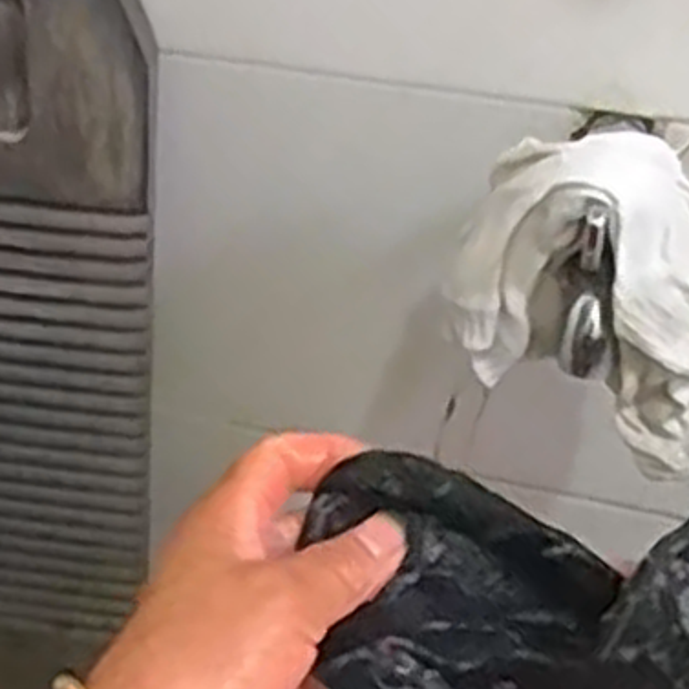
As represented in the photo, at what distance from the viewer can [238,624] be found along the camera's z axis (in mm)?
343

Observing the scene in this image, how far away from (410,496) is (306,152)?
0.234 m

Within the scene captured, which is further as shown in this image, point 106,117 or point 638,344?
point 106,117

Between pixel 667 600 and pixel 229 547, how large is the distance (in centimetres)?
11.9

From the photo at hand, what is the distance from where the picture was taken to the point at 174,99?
0.574 m

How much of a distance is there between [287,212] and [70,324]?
12.0 centimetres

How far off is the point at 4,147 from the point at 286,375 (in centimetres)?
20.9

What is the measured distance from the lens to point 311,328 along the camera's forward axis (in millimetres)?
663

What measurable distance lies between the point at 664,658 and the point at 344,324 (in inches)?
12.63

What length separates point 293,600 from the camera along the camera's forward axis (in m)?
0.356

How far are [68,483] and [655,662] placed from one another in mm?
396

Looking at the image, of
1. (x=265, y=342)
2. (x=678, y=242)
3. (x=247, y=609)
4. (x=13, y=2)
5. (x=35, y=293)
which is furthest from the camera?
(x=265, y=342)

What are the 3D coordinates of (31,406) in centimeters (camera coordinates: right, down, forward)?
(-16.3, 3.3, 64.7)

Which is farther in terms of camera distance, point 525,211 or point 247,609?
point 525,211

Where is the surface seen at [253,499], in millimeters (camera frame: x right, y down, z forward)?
(-28, 47, 385)

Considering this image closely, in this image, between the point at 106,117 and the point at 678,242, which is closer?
the point at 678,242

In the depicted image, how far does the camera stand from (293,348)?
0.673 meters

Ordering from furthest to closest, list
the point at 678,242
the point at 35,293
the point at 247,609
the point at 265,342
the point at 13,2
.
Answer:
the point at 265,342, the point at 35,293, the point at 13,2, the point at 678,242, the point at 247,609

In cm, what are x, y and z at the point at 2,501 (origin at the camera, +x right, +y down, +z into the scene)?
(-18.9, 8.7, 68.9)

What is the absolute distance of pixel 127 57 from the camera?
512 millimetres

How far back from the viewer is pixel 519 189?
1.434 ft

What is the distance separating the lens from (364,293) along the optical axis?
0.642 meters

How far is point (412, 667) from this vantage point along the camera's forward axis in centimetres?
36.4
